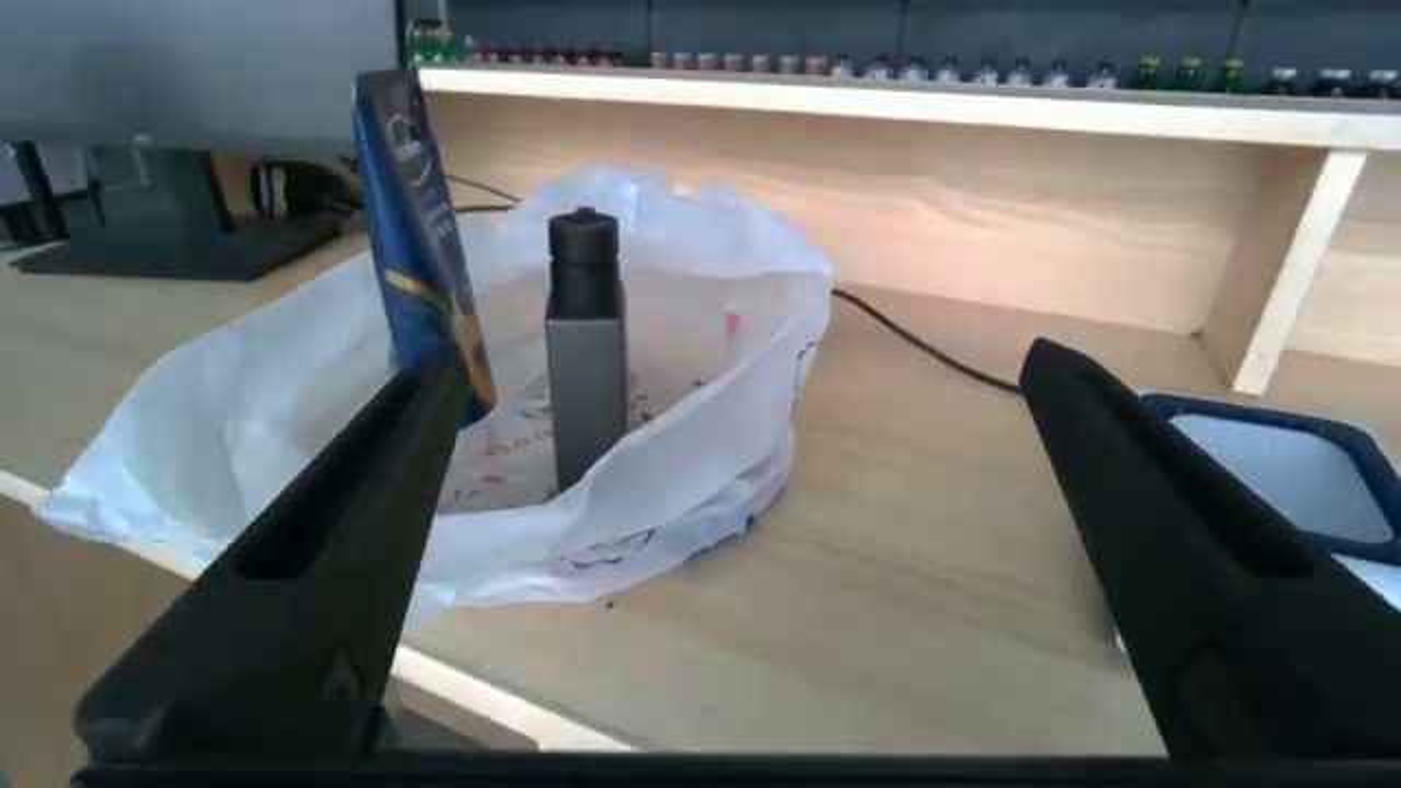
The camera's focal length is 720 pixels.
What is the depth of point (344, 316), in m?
0.327
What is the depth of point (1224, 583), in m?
0.075
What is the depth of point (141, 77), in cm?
58.9
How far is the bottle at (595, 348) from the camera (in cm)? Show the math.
True span ≈ 2.7 cm
Edge pixels: (546, 351), (624, 347)
Span in pixels = sqrt((624 - 546)^2 + (351 - 347)^2) = 78 px
Distance from the camera = focal length * true span / span in pixels = 720 * 2.7 / 78 = 24.9 cm
